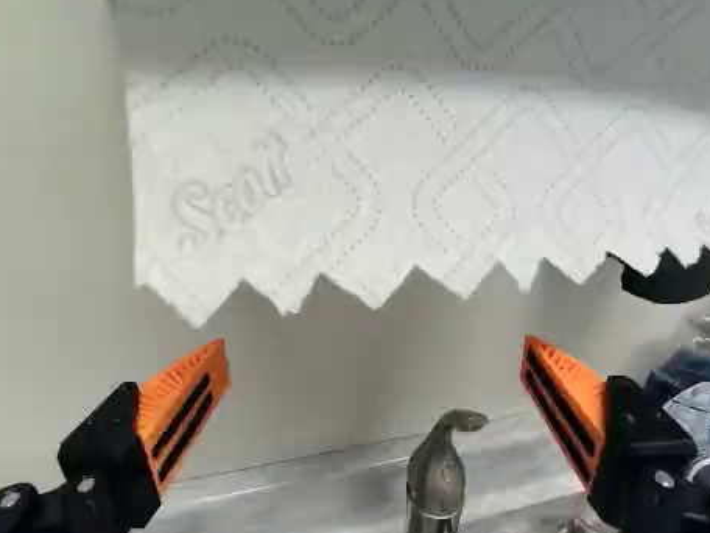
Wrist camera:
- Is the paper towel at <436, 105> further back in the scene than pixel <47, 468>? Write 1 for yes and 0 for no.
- 0
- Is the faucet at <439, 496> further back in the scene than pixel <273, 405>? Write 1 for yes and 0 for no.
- 0
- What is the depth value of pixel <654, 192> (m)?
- In this image, the depth of pixel <654, 192> is roughly 0.120 m.
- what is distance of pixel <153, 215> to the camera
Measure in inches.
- Looking through the camera, pixel <153, 215> is about 3.4 in away.
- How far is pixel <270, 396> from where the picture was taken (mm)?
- Looking through the camera, pixel <270, 396> is about 368 mm away.
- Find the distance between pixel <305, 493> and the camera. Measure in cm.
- The z-distance from the camera to pixel <305, 493> is 40.1 cm.
